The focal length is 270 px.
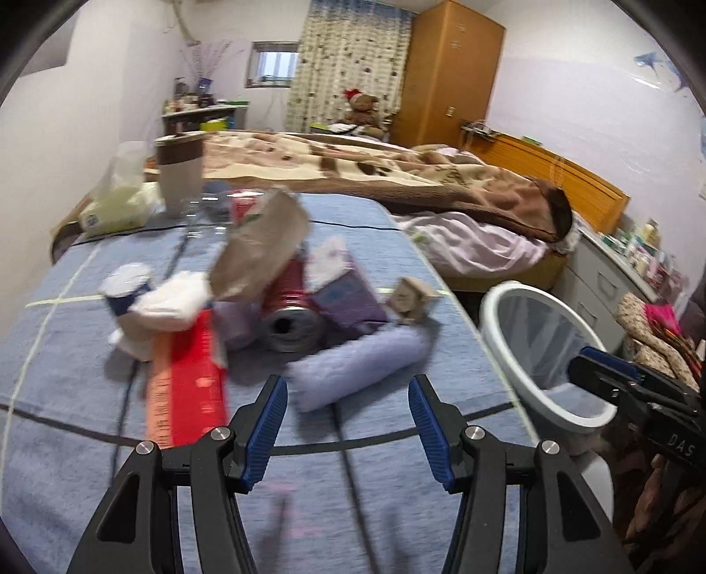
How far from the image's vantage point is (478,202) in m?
0.725

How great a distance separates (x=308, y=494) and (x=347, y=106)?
2.780 metres

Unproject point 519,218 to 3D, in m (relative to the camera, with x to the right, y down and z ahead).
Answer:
(0.575, -0.310, 0.756)

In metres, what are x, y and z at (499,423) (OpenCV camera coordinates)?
(0.122, 0.092, 0.183)

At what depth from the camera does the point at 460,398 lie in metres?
0.198

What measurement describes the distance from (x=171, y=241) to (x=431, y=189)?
610 mm

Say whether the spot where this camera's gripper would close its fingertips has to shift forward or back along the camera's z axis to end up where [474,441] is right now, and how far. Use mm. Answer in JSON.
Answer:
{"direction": "back", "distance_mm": 62}

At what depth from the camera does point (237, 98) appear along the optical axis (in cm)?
181.4

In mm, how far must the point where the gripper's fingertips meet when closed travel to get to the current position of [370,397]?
68

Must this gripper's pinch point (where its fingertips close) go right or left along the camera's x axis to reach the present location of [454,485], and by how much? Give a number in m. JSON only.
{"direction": "right", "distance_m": 0.029}

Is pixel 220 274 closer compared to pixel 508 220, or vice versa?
pixel 220 274

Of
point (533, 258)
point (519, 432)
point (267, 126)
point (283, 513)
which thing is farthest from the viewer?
point (267, 126)

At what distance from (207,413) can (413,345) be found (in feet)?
0.496

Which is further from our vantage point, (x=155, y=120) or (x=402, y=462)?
(x=155, y=120)

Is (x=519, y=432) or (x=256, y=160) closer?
(x=519, y=432)

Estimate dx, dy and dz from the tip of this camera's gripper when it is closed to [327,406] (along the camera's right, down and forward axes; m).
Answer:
(-0.015, 0.032, 0.049)

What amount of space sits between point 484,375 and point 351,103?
2670 mm

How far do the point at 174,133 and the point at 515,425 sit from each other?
8.907 ft

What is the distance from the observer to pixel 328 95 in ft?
6.353

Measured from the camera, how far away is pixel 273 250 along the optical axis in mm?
169

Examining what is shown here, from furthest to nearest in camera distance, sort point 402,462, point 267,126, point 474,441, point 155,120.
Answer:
1. point 267,126
2. point 155,120
3. point 402,462
4. point 474,441

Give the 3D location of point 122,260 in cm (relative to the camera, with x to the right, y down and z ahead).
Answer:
(-29.2, -6.4, 25.4)

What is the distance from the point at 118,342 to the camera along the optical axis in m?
0.173

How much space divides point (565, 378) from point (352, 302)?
394 mm

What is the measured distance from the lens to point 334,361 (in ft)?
0.545

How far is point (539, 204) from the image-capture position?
2.452 feet

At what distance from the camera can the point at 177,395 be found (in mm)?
137
